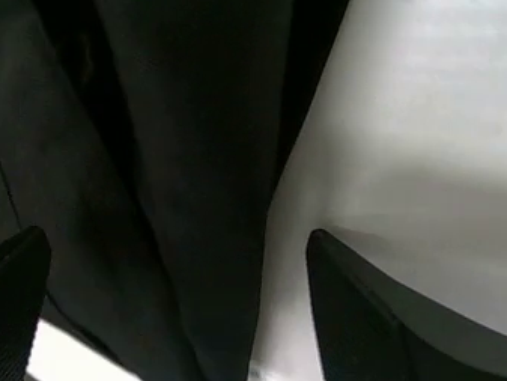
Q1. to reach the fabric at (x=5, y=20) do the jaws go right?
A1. No.

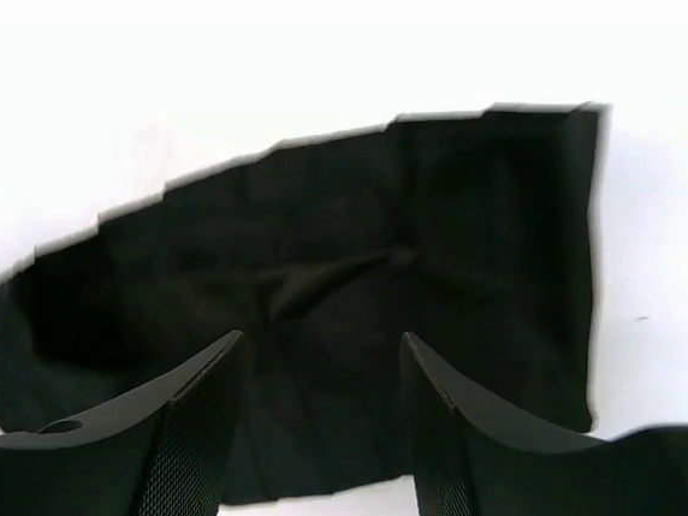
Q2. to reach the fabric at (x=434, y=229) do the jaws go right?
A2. Yes.

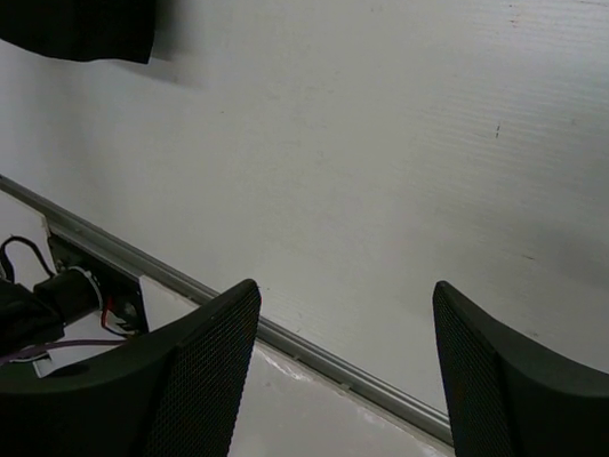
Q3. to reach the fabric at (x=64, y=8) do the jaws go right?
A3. No.

